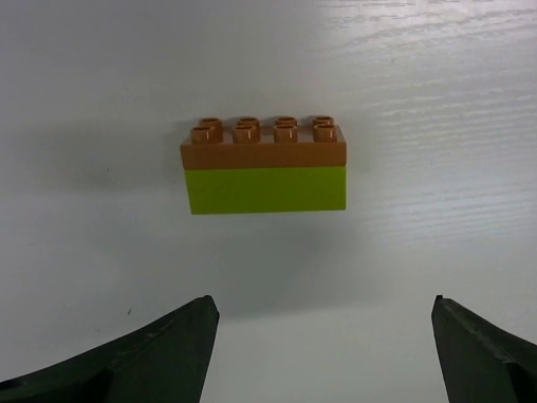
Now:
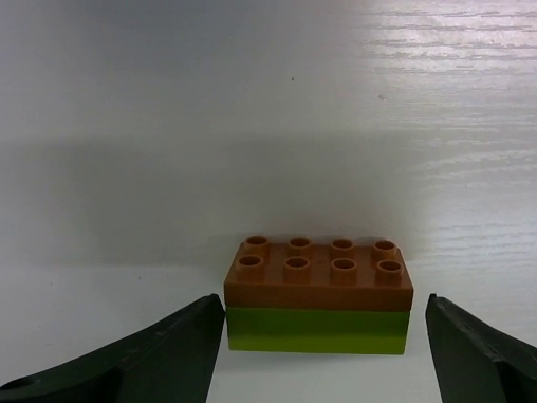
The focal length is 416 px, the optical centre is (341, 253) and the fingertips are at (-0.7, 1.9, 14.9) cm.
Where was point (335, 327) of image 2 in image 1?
[282, 183]
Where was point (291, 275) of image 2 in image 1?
[239, 136]
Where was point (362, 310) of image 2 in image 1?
[304, 165]
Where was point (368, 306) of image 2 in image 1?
[309, 161]
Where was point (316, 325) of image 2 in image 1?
[266, 183]
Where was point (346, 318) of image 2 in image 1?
[291, 174]
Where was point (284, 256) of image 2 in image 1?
[234, 126]
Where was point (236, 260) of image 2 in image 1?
[190, 137]
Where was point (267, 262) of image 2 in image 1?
[218, 134]
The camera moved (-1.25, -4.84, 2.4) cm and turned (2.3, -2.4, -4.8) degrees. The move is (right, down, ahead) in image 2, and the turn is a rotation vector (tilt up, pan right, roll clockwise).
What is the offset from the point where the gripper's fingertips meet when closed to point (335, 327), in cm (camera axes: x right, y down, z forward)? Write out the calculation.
Same point in image 1: (282, 183)
Lens distortion: small
With the camera's turn undone = (282, 183) rotated by (-2.3, 2.4, 4.8) degrees = (305, 196)
Disparity in y = 196 - 327 = -131 px
Pixels from centre = 196 - 253 = -57 px
Depth = (focal length * move down - pixels from centre * move ahead) / disparity = (416 * (-4.84) - (-57) * 2.4) / (-131) = (-2013.44 - (-136.8)) / (-131) = -1876.64 / (-131) = 14.3 cm
Right of the camera = (x - centre x) * depth / focal length = (335 - 341) * 14.3 / 416 = -0.2 cm
Down from the camera = (y - centre y) * depth / focal length = (327 - 253) * 14.3 / 416 = 2.5 cm
Offset = (right, down, depth) - fingertips = (-0.2, 2.5, 14.3) - (-0.7, 1.9, 14.9) = (0.5, 0.6, -0.6) cm
If I closed now, would that point be between the fingertips? yes
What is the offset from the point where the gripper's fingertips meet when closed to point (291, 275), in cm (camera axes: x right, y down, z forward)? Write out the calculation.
Same point in image 1: (239, 136)
Lens distortion: small
With the camera's turn undone = (239, 136) rotated by (-2.3, 2.4, 4.8) degrees = (267, 148)
Disparity in y = 148 - 275 = -127 px
Pixels from centre = 148 - 253 = -105 px
Depth = (focal length * move down - pixels from centre * move ahead) / disparity = (416 * (-4.84) - (-105) * 2.4) / (-127) = (-2013.44 - (-252)) / (-127) = -1761.44 / (-127) = 13.9 cm
Right of the camera = (x - centre x) * depth / focal length = (291 - 341) * 13.9 / 416 = -1.7 cm
Down from the camera = (y - centre y) * depth / focal length = (275 - 253) * 13.9 / 416 = 0.7 cm
Offset = (right, down, depth) - fingertips = (-1.7, 0.7, 13.9) - (-0.7, 1.9, 14.9) = (-1.0, -1.2, -1.0) cm
If I closed now, would that point be between the fingertips? maybe
